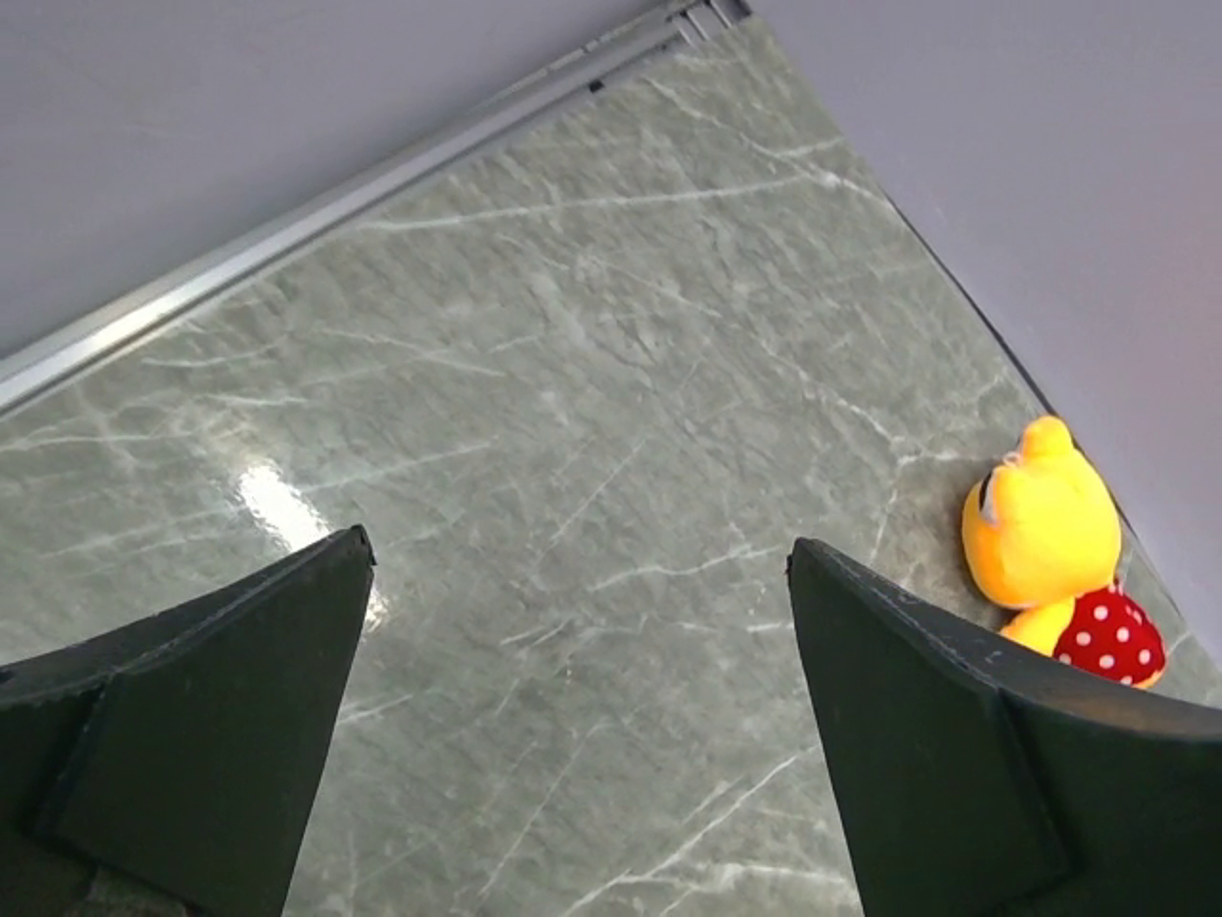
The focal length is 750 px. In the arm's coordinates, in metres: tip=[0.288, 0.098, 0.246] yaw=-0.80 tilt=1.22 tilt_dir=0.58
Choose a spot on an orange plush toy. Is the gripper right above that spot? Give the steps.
Orange plush toy: at (1041, 520)
Spot straight below the gripper: (368, 627)
Error right in the picture ≈ 0.385 m
Error up in the picture ≈ 0.079 m
Picture right, in the arm's axes = (cos(yaw), sin(yaw)) = (cos(-0.80), sin(-0.80)) = (0.697, -0.717)
Picture up, in the arm's axes = (-sin(yaw), cos(yaw)) = (0.717, 0.697)
Move = error right * picture right + error up * picture up = 0.385 * (0.697, -0.717) + 0.079 * (0.717, 0.697) = (0.325, -0.221) m
Target = tip + move = (0.288, 0.098) + (0.325, -0.221) = (0.613, -0.123) m
Length of the move = sqrt(0.325^2 + (-0.221)^2) = 0.393 m
Lined up (within 0.02 m)? 0.393 >= 0.02, so no
